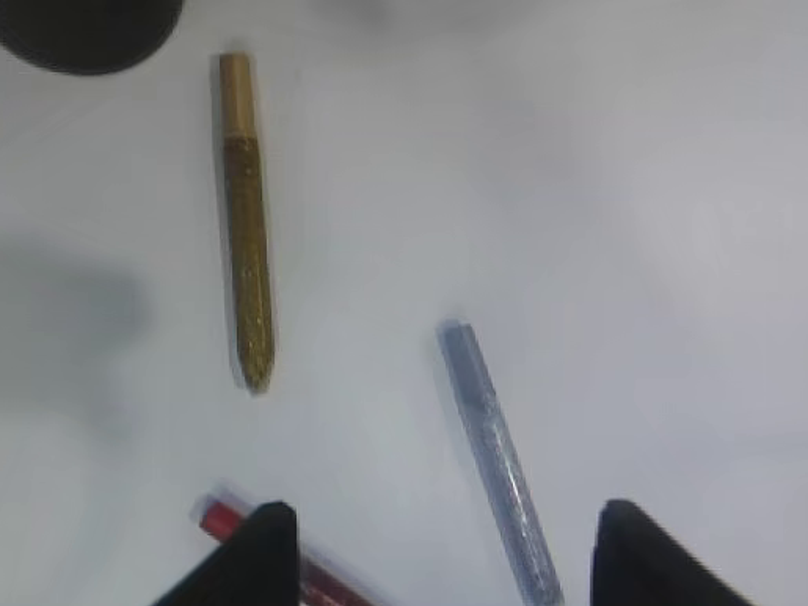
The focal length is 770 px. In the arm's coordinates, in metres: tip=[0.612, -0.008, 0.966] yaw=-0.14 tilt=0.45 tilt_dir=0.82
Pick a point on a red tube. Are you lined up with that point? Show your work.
Red tube: at (334, 600)
Where the gripper would land: (308, 426)
Gap right in the picture ≈ 0.010 m
Gap up in the picture ≈ -0.068 m
Picture right, in the arm's axes = (cos(yaw), sin(yaw)) = (cos(-0.14), sin(-0.14)) = (0.990, -0.140)
Picture up, in the arm's axes = (-sin(yaw), cos(yaw)) = (0.140, 0.990)
Move = gap right * picture right + gap up * picture up = 0.010 * (0.990, -0.140) + (-0.068) * (0.140, 0.990) = (0.000, -0.069) m
Target = tip + move = (0.612, -0.008) + (0.000, -0.069) = (0.612, -0.077) m
Distance to move = sqrt(0.000^2 + (-0.069)^2) = 0.069 m
Lined up (within 0.02 m)? 0.069 >= 0.02, so no
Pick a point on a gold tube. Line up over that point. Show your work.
Gold tube: at (245, 220)
Where the gripper would land: (308, 426)
Gap right in the picture ≈ -0.026 m
Gap up in the picture ≈ 0.081 m
Picture right, in the arm's axes = (cos(yaw), sin(yaw)) = (cos(-0.14), sin(-0.14)) = (0.990, -0.140)
Picture up, in the arm's axes = (-sin(yaw), cos(yaw)) = (0.140, 0.990)
Move = gap right * picture right + gap up * picture up = -0.026 * (0.990, -0.140) + 0.081 * (0.140, 0.990) = (-0.014, 0.084) m
Target = tip + move = (0.612, -0.008) + (-0.014, 0.084) = (0.598, 0.076) m
Distance to move = sqrt((-0.014)^2 + 0.084^2) = 0.085 m
Lined up before moving (within 0.02 m)? 0.085 >= 0.02, so no
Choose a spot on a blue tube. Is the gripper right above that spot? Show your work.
Blue tube: at (496, 465)
Where the gripper would land: (308, 426)
Gap right in the picture ≈ 0.080 m
Gap up in the picture ≈ -0.019 m
Picture right, in the arm's axes = (cos(yaw), sin(yaw)) = (cos(-0.14), sin(-0.14)) = (0.990, -0.140)
Picture up, in the arm's axes = (-sin(yaw), cos(yaw)) = (0.140, 0.990)
Move = gap right * picture right + gap up * picture up = 0.080 * (0.990, -0.140) + (-0.019) * (0.140, 0.990) = (0.077, -0.030) m
Target = tip + move = (0.612, -0.008) + (0.077, -0.030) = (0.689, -0.038) m
Distance to move = sqrt(0.077^2 + (-0.030)^2) = 0.083 m
Lined up (within 0.02 m)? 0.083 >= 0.02, so no
